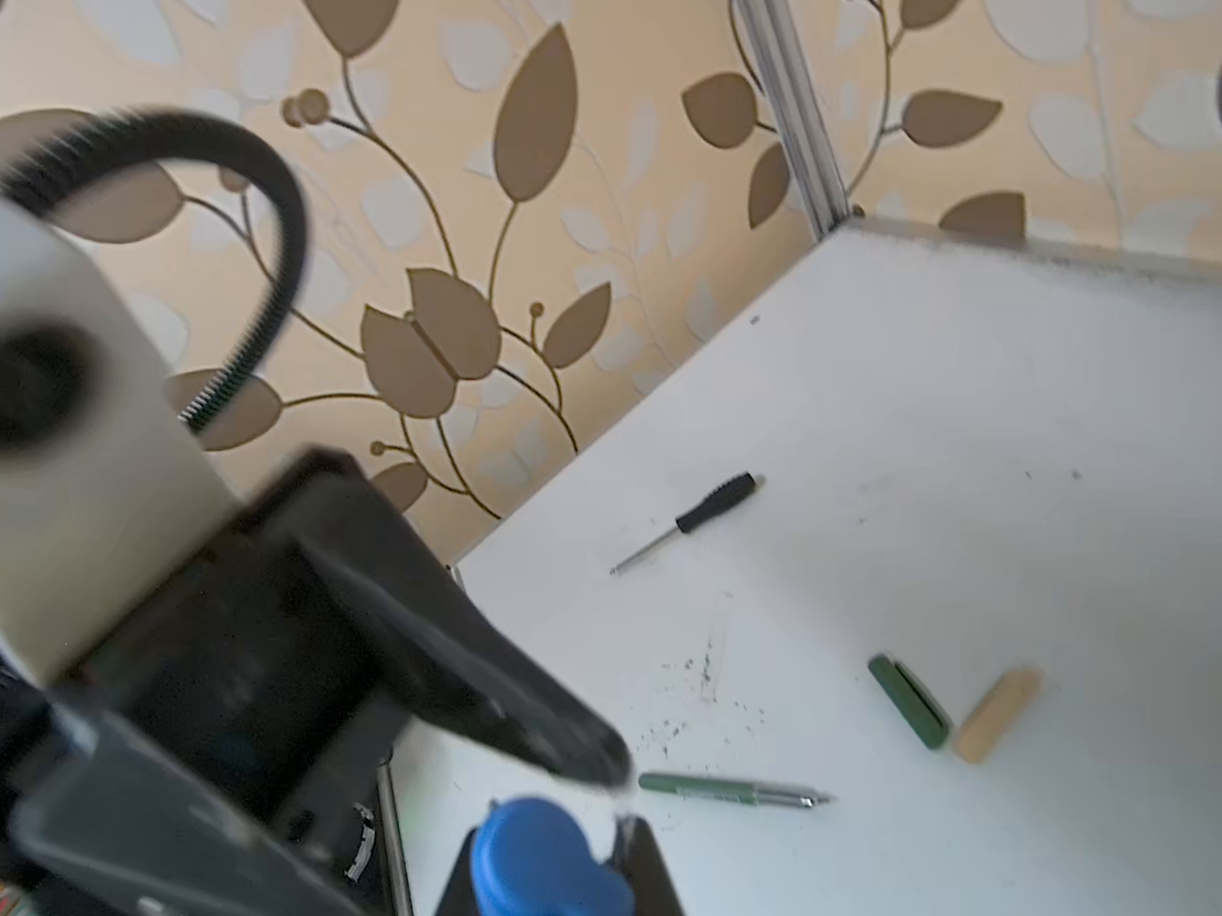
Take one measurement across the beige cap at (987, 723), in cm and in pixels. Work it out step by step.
Real span ≈ 6.2 cm
Opposite edges: (960, 757), (1033, 668)
Span in pixels = √((1033 − 960)² + (757 − 668)²) = 115 px
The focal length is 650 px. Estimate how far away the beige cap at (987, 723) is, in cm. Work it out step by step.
Distance from the camera = focal length × real span / span in pixels = 650 × 6.2 / 115 = 35.0 cm
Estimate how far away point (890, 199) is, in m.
0.711
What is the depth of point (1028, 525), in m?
0.409
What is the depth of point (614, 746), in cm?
11.6
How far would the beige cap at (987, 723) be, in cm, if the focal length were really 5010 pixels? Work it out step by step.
Distance from the camera = focal length × real span / span in pixels = 5010 × 6.2 / 115 = 270.1 cm
